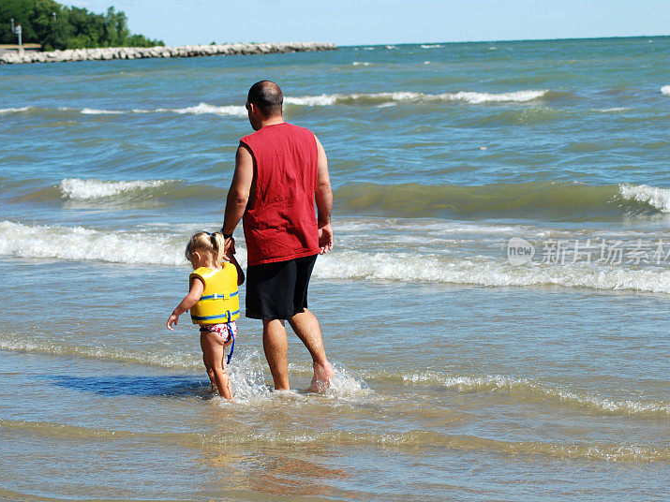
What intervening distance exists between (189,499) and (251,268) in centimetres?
228

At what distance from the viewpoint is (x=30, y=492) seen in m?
6.67

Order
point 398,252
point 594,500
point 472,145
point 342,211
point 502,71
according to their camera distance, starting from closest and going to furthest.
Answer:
point 594,500 → point 398,252 → point 342,211 → point 472,145 → point 502,71

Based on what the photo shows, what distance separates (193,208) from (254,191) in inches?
652

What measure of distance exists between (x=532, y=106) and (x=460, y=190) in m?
22.3

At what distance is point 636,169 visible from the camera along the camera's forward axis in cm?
2613

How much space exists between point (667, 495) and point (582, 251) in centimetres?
987

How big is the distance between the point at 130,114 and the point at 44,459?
45692 mm

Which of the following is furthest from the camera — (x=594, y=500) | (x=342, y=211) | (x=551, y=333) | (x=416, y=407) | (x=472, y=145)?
(x=472, y=145)

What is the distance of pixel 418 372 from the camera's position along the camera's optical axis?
964 cm

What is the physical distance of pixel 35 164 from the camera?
3386 centimetres

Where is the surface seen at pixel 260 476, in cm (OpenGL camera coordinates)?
(-31, -94, -696)

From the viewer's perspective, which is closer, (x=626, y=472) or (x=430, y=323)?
(x=626, y=472)

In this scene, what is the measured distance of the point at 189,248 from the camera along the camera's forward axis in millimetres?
8651

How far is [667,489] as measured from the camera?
21.5 ft

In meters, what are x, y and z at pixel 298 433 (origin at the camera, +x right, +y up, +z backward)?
(-0.17, -0.86, -7.88)

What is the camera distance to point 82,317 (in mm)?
12451

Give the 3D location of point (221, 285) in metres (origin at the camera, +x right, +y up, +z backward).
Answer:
(-0.59, -0.18, -8.68)

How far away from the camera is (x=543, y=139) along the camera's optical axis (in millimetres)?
33050

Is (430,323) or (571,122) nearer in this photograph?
(430,323)

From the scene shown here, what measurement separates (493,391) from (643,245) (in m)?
7.99

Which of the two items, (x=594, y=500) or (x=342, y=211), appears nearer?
(x=594, y=500)

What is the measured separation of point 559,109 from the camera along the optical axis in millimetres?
42077
